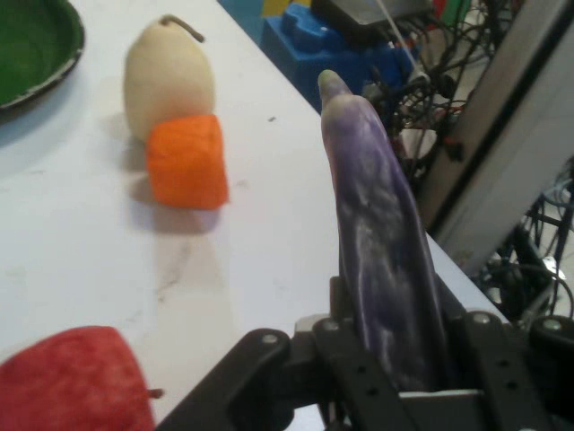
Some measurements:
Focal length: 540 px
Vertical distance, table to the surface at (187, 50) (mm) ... 80
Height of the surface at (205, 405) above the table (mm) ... 179
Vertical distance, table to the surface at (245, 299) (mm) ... 0
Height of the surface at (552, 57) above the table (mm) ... 65
